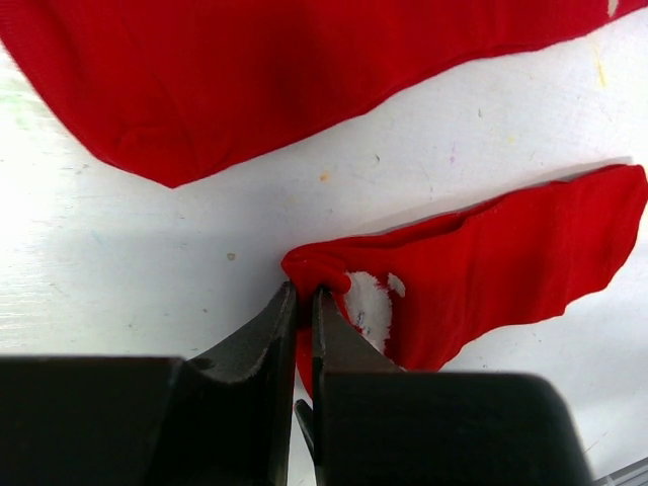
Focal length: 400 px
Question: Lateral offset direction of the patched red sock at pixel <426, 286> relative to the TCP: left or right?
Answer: right

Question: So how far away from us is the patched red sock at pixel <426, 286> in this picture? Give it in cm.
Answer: 17.3

